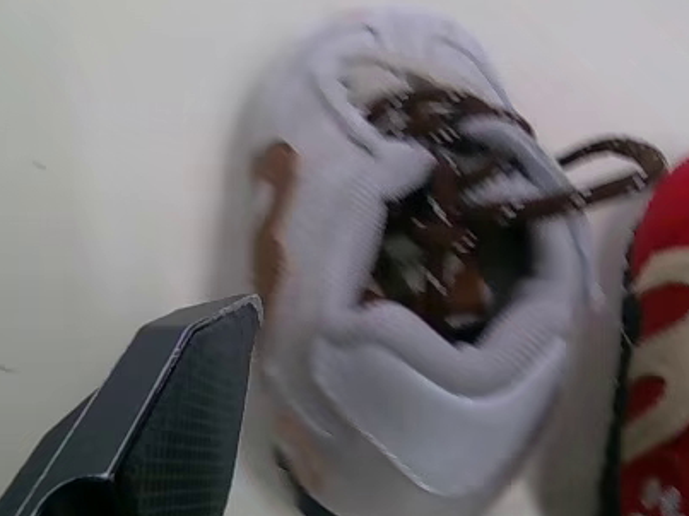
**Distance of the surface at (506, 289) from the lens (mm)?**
119 millimeters

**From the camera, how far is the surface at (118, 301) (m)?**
0.153 meters

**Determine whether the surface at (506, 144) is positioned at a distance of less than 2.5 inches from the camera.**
no

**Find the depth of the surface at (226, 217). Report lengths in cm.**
17.3 centimeters

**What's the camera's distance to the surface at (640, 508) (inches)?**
5.2 inches

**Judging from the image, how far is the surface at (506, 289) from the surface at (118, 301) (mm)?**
86 millimeters

